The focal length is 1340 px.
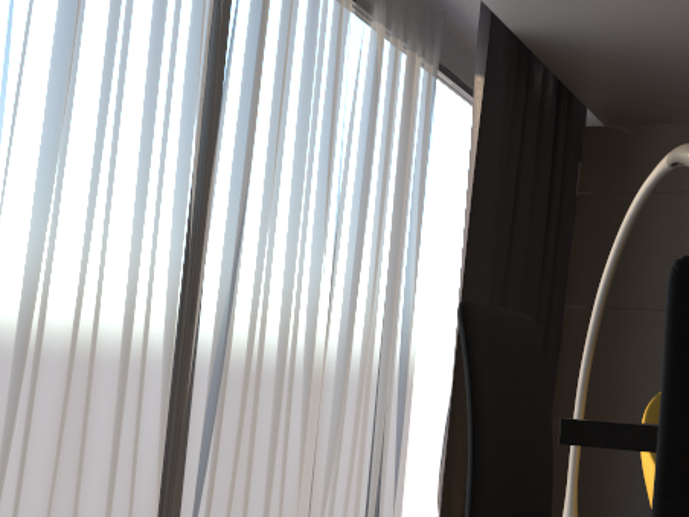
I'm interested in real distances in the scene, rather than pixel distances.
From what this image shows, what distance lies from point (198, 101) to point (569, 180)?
353 cm

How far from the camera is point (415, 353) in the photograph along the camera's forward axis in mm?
6724

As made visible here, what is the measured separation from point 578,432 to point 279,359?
3345 millimetres

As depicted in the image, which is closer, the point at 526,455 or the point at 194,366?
the point at 526,455

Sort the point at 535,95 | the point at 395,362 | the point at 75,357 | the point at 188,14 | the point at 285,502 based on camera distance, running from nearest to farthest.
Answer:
1. the point at 75,357
2. the point at 188,14
3. the point at 285,502
4. the point at 395,362
5. the point at 535,95

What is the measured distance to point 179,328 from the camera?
183 inches

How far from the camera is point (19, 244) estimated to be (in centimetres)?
385

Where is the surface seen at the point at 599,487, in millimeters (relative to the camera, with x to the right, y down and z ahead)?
(1480, 1341, 7711)

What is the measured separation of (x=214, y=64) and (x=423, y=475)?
10.2 ft

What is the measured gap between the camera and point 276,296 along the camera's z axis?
5304 millimetres

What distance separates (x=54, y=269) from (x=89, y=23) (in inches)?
28.7

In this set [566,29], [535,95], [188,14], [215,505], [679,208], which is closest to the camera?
[188,14]

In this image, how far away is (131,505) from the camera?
439 centimetres

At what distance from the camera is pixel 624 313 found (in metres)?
7.77

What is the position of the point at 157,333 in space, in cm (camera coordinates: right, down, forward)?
(-59, 24, 452)

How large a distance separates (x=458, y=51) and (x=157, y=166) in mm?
3094

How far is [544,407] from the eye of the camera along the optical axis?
2.71m

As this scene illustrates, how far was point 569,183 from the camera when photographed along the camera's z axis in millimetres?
7724

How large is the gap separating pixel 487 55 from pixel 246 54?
1868 millimetres

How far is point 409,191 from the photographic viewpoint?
650 cm

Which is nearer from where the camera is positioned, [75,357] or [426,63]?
[75,357]

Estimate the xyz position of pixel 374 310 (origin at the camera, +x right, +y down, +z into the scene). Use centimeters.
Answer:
(14, 24, 620)

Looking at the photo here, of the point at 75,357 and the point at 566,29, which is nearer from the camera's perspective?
the point at 75,357
